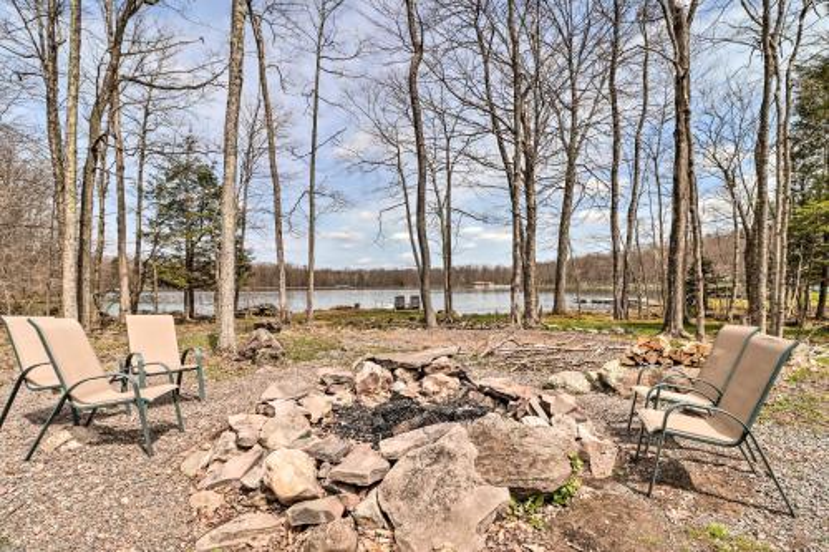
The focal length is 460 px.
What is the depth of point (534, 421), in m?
3.923
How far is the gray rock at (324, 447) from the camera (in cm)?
334.0
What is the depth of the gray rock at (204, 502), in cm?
301.0
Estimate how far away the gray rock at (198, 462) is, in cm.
346.5
